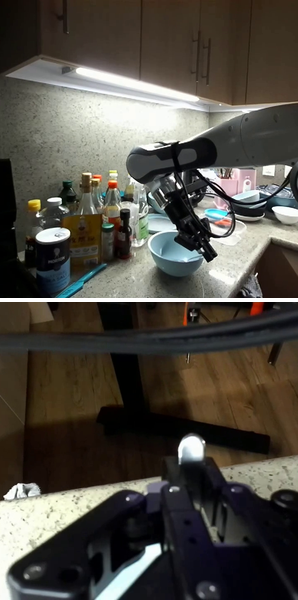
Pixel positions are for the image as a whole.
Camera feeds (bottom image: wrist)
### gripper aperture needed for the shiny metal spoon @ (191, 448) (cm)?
Roughly 1.4 cm

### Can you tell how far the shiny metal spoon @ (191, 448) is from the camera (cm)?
Roughly 15.7 cm

